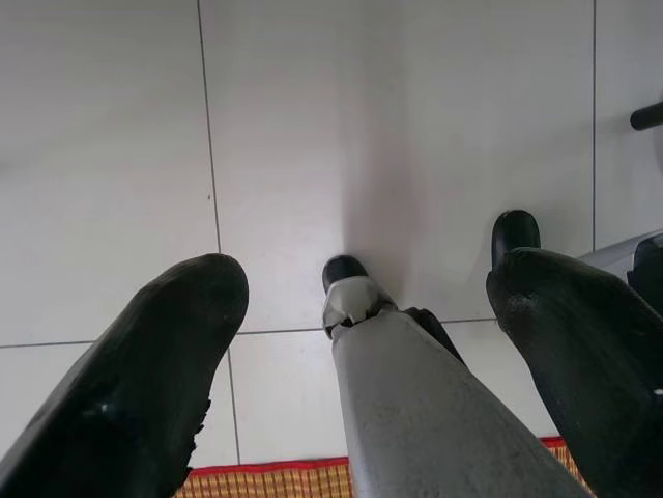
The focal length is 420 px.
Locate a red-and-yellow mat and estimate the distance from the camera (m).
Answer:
(270,479), 0.686 m

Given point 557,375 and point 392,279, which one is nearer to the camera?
point 557,375

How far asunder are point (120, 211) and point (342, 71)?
0.39 metres

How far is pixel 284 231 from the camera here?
0.64 metres

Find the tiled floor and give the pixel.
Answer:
(103,156)

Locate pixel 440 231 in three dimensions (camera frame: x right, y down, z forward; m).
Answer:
(0.158, -0.024, 0.637)

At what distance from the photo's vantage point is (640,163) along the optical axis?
642 mm

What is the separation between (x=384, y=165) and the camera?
628 mm

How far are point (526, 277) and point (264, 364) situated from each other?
2.038ft

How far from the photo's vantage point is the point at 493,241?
63.6 cm

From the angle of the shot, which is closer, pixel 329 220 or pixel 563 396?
pixel 563 396

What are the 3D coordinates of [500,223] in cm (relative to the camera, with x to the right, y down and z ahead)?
(24.5, -3.6, 62.7)

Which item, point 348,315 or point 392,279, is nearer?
point 348,315

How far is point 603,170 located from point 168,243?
670 mm

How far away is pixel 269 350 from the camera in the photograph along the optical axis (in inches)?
26.05

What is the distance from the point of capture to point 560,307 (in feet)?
0.25

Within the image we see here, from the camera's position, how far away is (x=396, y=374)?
0.19m

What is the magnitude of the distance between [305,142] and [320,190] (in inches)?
2.90

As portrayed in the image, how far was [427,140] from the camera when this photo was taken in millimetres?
626
